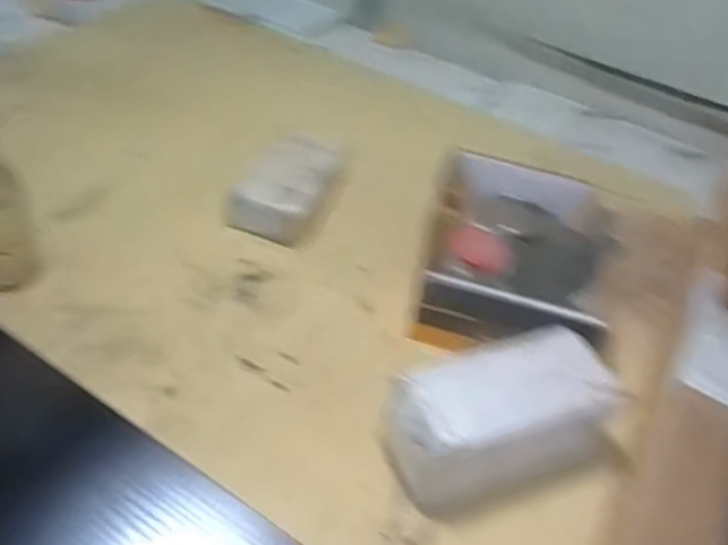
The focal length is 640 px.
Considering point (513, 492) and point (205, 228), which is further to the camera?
point (205, 228)

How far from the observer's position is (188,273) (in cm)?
82.1

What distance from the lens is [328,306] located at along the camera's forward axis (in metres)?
0.808

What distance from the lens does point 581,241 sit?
0.841 meters

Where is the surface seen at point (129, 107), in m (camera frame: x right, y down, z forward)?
(-0.428, -0.300, 1.141)

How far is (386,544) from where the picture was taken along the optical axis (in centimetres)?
60.6

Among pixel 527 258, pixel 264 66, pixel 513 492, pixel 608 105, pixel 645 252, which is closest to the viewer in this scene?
pixel 513 492

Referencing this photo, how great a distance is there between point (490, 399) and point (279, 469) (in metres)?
0.219

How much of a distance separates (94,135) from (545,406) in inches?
34.64

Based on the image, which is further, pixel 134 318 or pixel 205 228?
pixel 205 228

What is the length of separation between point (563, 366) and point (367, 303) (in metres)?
0.260

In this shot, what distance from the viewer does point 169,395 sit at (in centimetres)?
67.8

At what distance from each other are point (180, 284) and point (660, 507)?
596mm

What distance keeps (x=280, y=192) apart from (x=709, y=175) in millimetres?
904

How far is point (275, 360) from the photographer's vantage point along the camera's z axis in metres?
0.732

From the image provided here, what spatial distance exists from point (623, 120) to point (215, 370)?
107.9 cm

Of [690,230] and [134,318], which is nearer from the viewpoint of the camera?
[134,318]

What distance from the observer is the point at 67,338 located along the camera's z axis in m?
0.704

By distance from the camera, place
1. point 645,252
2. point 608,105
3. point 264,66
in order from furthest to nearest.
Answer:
point 608,105
point 264,66
point 645,252

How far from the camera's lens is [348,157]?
3.382 ft

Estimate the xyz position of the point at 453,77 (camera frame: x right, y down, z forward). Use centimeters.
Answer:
(19.4, -43.0, 143.1)

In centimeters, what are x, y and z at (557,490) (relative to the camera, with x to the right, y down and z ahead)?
(19.2, 21.8, 65.8)

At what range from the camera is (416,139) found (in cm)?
111.2
